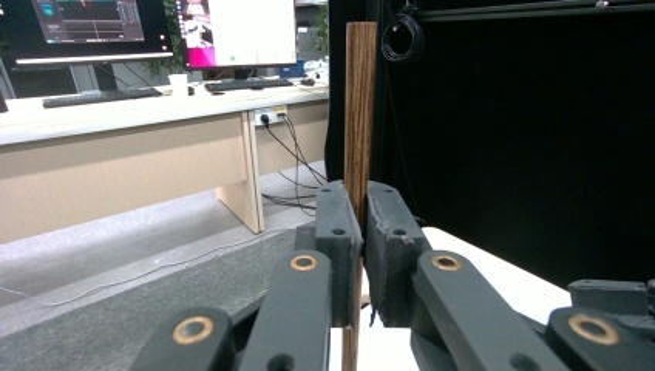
Please compare the surface at [419, 130] and the surface at [447, 48] and say which is nearer to the camera. Answer: The surface at [447, 48]
hey which is further back, the surface at [505, 79] or the surface at [281, 169] Answer: The surface at [281, 169]
How much is the distance from the surface at [268, 257] to the surface at [505, 79]? Answer: ~1.25 m
Estimate the distance that separates the surface at [447, 48] and the surface at [263, 218]. Answer: ~1.33 m
I want to know how far the surface at [268, 257] is from the camera. Answer: ~1.65 m
Of the surface at [283, 291] and the surface at [263, 218], which is a longer way from the camera? Answer: The surface at [263, 218]
